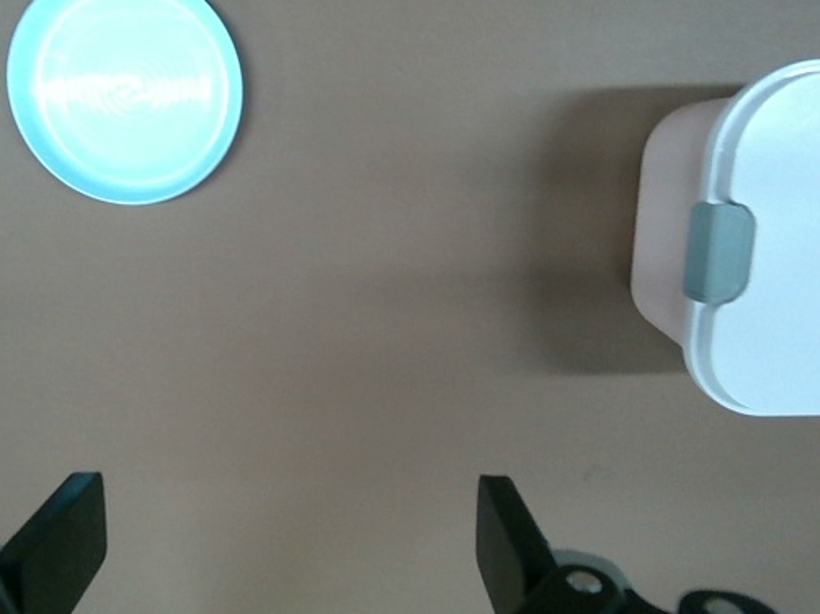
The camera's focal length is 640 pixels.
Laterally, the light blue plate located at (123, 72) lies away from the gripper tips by 15.7 cm to the left.
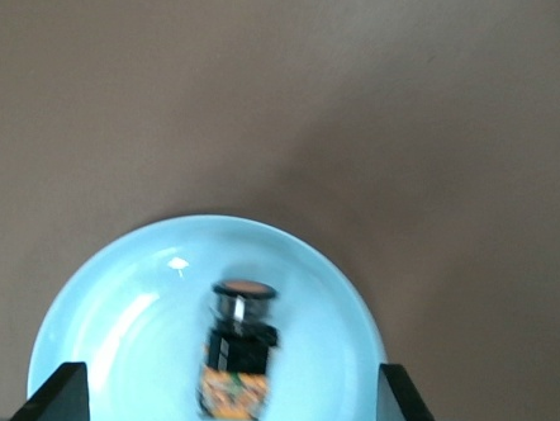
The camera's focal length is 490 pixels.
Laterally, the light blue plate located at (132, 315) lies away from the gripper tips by 6.1 cm to the left.
